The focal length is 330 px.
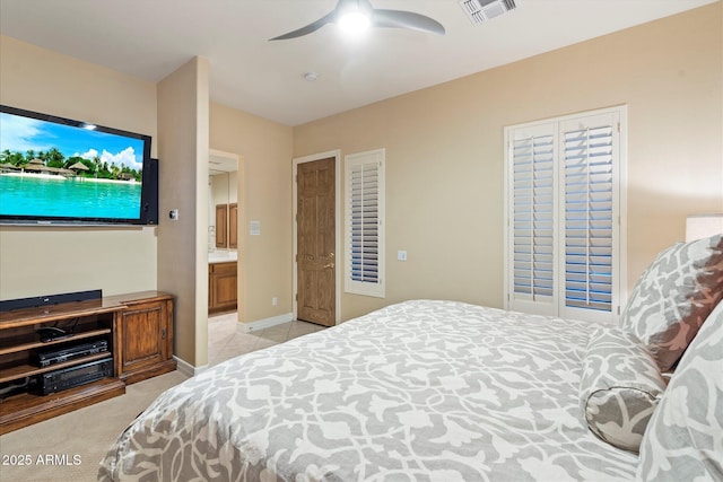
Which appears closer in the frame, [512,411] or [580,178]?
[512,411]

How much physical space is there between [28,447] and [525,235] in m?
3.85

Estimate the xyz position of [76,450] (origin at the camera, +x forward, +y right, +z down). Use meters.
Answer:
(1.97, -1.72, 1.26)

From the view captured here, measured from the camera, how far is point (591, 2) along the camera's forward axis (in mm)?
2230

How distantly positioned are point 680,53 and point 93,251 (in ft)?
16.5

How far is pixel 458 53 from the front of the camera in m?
2.87

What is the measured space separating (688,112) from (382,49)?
7.56 ft

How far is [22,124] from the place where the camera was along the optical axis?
100.0 inches

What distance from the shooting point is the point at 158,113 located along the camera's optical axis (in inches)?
134

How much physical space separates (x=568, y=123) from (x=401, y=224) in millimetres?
1810

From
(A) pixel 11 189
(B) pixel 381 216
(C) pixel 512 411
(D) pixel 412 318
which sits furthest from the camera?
(B) pixel 381 216

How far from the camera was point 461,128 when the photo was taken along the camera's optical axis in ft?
10.9

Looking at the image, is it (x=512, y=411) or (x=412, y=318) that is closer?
(x=512, y=411)

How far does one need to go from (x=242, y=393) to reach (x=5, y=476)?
70.9 inches

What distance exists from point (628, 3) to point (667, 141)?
992mm

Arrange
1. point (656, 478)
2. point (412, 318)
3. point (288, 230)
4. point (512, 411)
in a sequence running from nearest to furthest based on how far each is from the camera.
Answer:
point (656, 478), point (512, 411), point (412, 318), point (288, 230)

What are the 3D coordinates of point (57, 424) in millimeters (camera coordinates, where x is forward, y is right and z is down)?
(2223, -2067, 1250)

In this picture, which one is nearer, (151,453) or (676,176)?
(151,453)

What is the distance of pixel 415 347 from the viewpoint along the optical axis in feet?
5.02

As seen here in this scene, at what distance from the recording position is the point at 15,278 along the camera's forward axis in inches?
104

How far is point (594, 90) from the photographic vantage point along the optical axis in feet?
8.66

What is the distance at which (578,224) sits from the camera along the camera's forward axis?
8.79ft

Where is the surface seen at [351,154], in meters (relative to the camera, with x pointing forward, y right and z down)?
(4.19, -0.12, -1.11)
